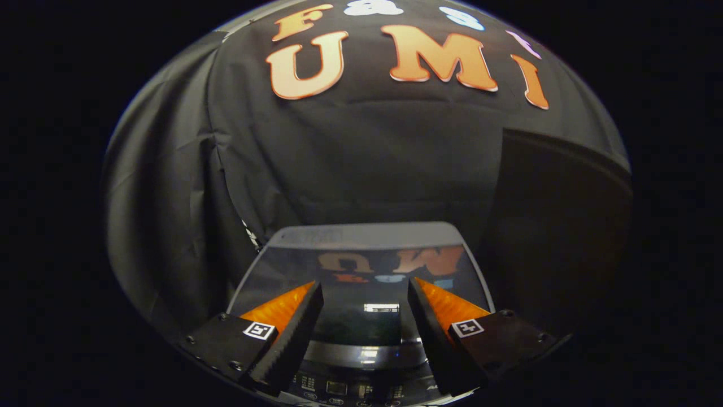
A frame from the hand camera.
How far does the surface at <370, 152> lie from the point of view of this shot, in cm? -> Roughly 56.7 cm.
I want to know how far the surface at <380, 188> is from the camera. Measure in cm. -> Roughly 62.6 cm.
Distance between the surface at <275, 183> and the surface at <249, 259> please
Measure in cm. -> Roughly 42.9 cm.
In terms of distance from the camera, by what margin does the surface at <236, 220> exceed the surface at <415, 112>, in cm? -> Roughly 15.8 cm.
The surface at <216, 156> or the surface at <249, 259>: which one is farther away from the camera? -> The surface at <249, 259>.
